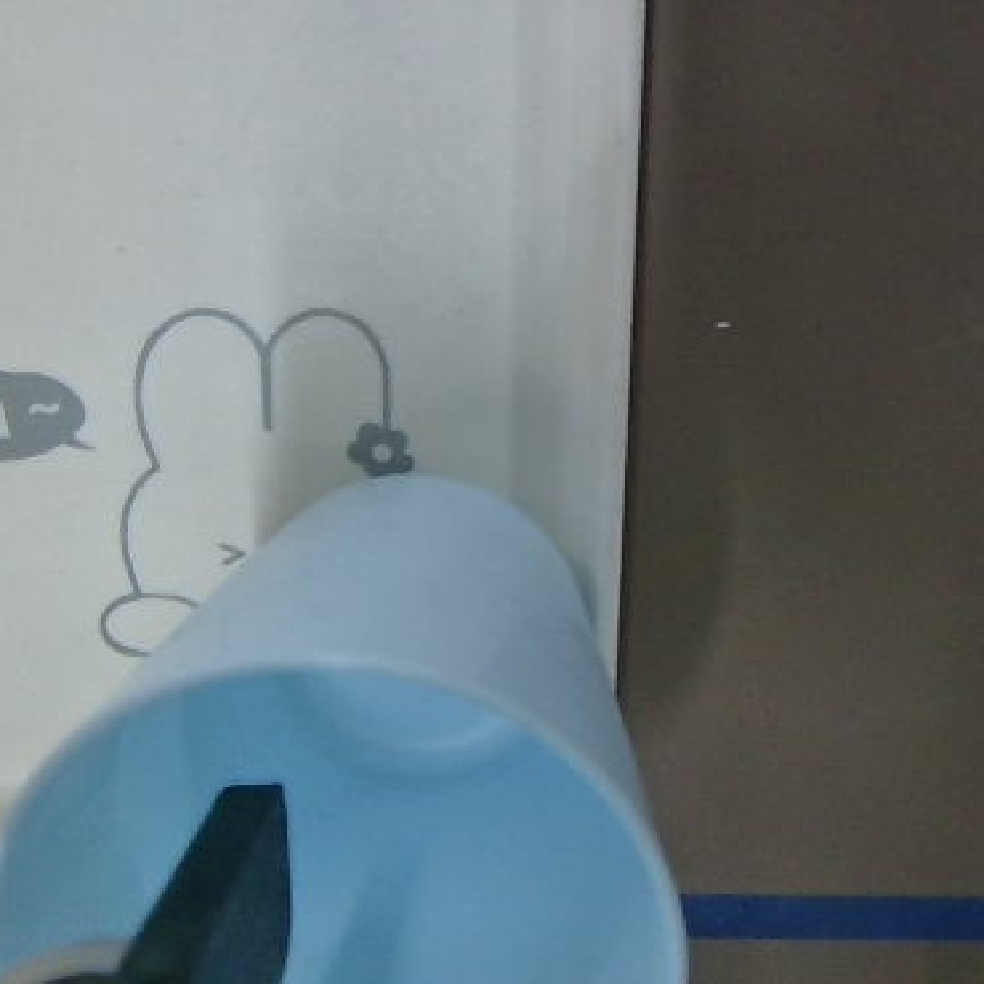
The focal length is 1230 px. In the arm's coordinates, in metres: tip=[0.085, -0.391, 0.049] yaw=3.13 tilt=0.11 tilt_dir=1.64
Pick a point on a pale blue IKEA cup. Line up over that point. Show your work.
Pale blue IKEA cup: pixel (394, 666)
Spot straight below the gripper: (671, 808)
Error right in the picture ≈ -0.030 m
Error up in the picture ≈ 0.034 m
Picture right, in the arm's axes = (cos(yaw), sin(yaw)) = (cos(3.13), sin(3.13)) = (-1.000, 0.012)
Picture up, in the arm's axes = (-sin(yaw), cos(yaw)) = (-0.012, -1.000)
Move = error right × picture right + error up × picture up = -0.030 × (-1.000, 0.012) + 0.034 × (-0.012, -1.000) = (0.030, -0.034) m
Goal = tip + move = (0.085, -0.391) + (0.030, -0.034) = (0.115, -0.425) m
Distance to move = √(0.030² + (-0.034)²) = 0.045 m
Lined up before the move (within 0.02 m)? 0.045 ≥ 0.02, so no
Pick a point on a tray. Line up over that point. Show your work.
Tray: pixel (182, 70)
Spot straight below the gripper: (671, 808)
Error right in the picture ≈ -0.071 m
Error up in the picture ≈ 0.096 m
Picture right, in the arm's axes = (cos(yaw), sin(yaw)) = (cos(3.13), sin(3.13)) = (-1.000, 0.012)
Picture up, in the arm's axes = (-sin(yaw), cos(yaw)) = (-0.012, -1.000)
Move = error right × picture right + error up × picture up = -0.071 × (-1.000, 0.012) + 0.096 × (-0.012, -1.000) = (0.070, -0.097) m
Goal = tip + move = (0.085, -0.391) + (0.070, -0.097) = (0.155, -0.488) m
Distance to move = √(0.070² + (-0.097)²) = 0.120 m
Lined up before the move (within 0.02 m)? 0.120 ≥ 0.02, so no
